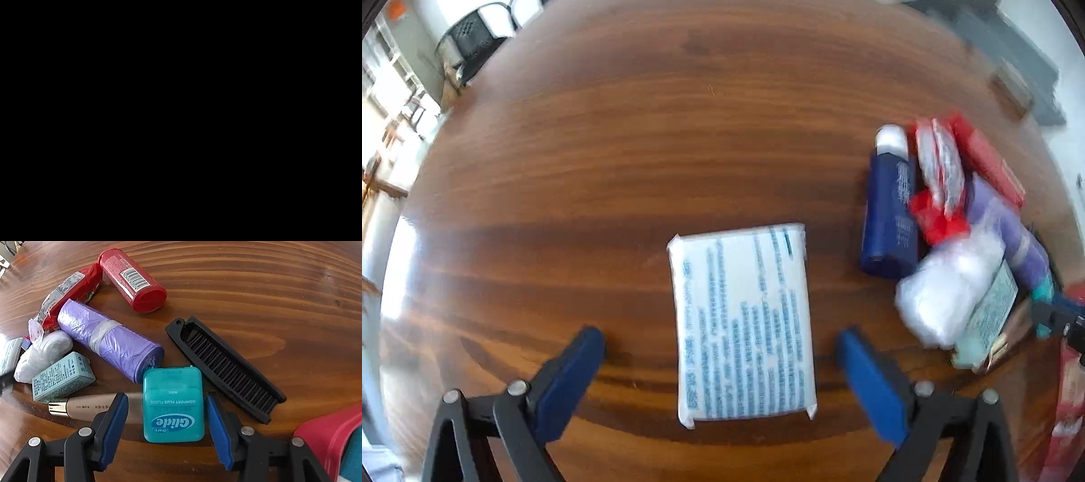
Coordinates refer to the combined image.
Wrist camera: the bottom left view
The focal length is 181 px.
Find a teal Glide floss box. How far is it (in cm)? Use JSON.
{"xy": [173, 405], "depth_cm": 10.7}
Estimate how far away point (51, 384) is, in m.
0.134
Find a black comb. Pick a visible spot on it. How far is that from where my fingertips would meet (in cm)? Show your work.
Where the fingertips would meet: at (167, 399), depth ≈ 12.9 cm
Black comb: at (224, 369), depth ≈ 11.7 cm
Ahead = object depth − fingertip depth = 11.7 − 12.9 = -1.2 cm
Right of the fingertips ≈ 3.8 cm
Down from the fingertips ≈ -2.4 cm
Total distance = √(ahead² + right² + down²) = √((-1.2)² + 3.8² + (-2.4)²) = 4.7 cm
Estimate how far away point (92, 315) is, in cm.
13.7
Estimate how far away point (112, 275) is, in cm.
15.3
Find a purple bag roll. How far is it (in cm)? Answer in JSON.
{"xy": [113, 341], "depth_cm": 12.5}
